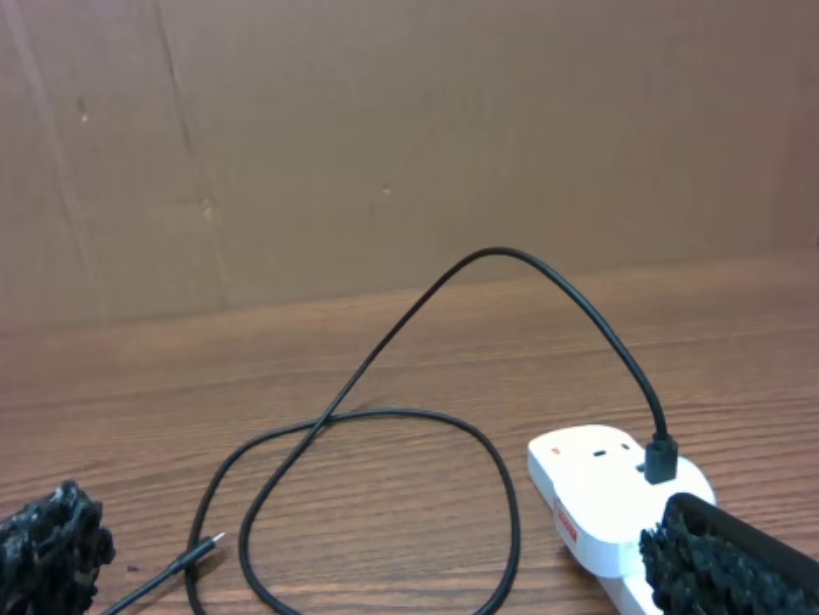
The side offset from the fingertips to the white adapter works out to 100 millimetres right.
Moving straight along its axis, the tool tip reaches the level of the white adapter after 127 millimetres.
